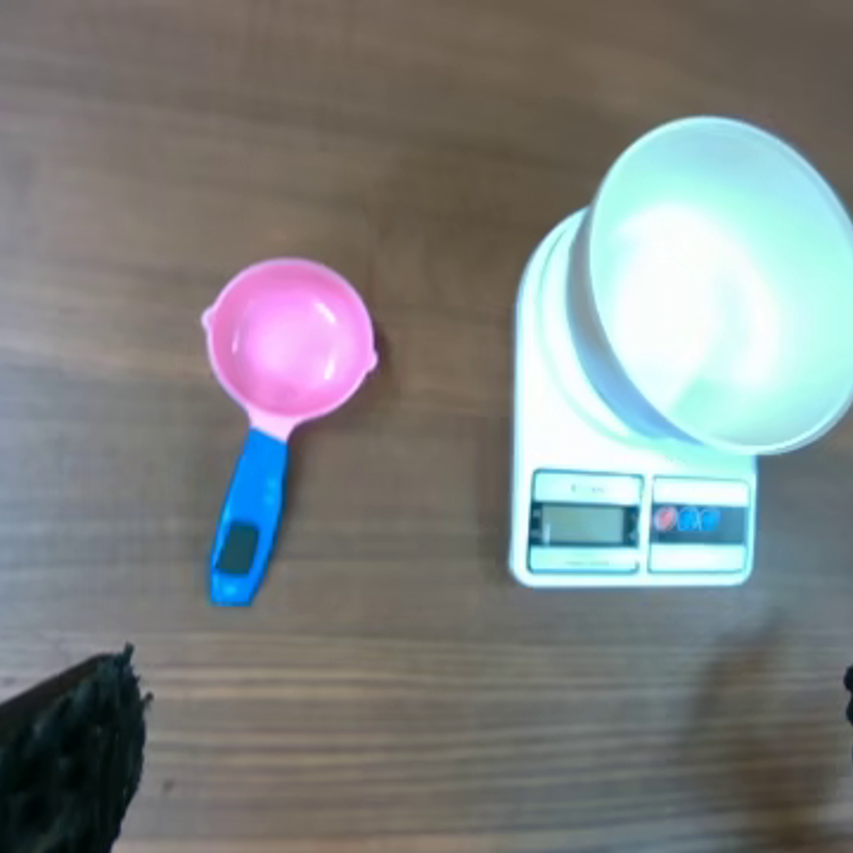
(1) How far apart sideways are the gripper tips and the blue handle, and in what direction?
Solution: Left: 12.0 centimetres.
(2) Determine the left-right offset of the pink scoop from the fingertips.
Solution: Left: 11.4 centimetres.
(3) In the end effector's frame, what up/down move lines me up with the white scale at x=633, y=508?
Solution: Down: 15.5 centimetres.
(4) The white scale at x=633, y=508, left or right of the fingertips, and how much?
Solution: Right: 6.6 centimetres.
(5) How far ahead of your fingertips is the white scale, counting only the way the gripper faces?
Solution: 29.4 centimetres.
